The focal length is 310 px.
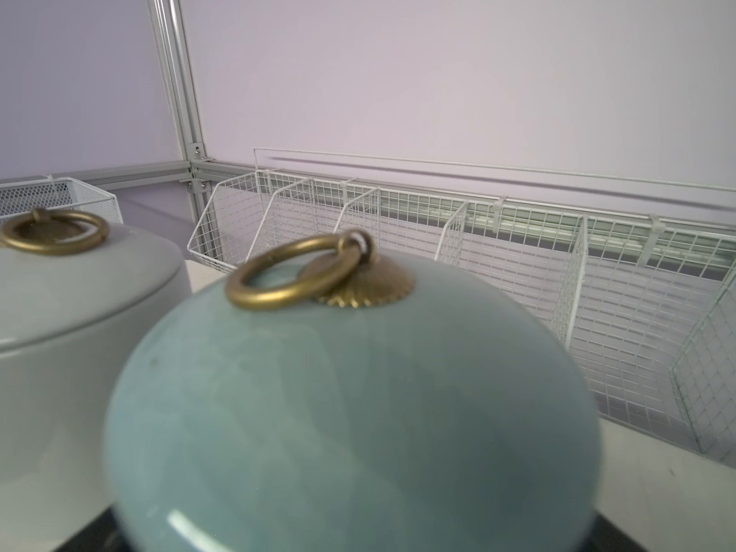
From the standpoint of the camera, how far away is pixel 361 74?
36.7cm

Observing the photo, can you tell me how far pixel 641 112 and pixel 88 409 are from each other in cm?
38.0

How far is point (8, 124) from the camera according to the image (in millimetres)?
390

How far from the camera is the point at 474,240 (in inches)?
14.53

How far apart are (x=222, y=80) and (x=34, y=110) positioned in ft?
0.863

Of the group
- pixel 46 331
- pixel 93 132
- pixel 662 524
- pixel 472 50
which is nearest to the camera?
pixel 46 331

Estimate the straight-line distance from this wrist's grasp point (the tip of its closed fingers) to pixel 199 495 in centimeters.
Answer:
5.7

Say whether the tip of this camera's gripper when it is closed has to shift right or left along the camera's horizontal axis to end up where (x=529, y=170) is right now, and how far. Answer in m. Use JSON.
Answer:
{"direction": "right", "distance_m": 0.149}

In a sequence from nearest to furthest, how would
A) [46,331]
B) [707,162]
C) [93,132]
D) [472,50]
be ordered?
[46,331], [707,162], [472,50], [93,132]

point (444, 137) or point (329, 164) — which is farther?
point (329, 164)

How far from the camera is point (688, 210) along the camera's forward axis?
26.7cm

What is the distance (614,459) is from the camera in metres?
0.138

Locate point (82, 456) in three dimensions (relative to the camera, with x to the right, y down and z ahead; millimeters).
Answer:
(-84, 49, 87)

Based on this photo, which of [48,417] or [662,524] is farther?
[662,524]

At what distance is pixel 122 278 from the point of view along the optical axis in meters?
0.087

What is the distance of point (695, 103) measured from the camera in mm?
244

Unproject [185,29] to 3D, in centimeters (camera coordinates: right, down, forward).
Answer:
(-31.1, -39.2, 49.6)

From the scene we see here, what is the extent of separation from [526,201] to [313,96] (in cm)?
29.5

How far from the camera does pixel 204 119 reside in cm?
54.6

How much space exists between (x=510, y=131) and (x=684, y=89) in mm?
117

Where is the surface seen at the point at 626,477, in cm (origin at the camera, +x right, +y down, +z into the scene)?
(10.2, 7.5, 13.2)

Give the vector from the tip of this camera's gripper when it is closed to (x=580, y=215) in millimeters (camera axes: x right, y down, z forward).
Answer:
(193, -99, 191)

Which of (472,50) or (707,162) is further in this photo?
(472,50)

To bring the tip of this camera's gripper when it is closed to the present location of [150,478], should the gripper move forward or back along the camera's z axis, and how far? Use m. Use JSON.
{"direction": "back", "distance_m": 0.048}

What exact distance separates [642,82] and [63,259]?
0.373 m

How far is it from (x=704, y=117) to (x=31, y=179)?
2.462 feet

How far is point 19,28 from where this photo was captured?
376mm
